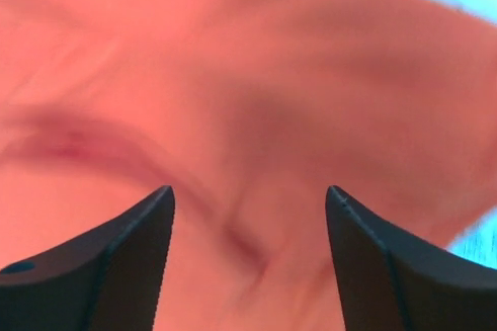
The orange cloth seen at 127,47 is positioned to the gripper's left.
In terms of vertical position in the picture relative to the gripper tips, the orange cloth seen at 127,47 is further up.
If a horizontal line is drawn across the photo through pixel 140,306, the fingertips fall above it.
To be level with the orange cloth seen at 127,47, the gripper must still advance 90 mm.
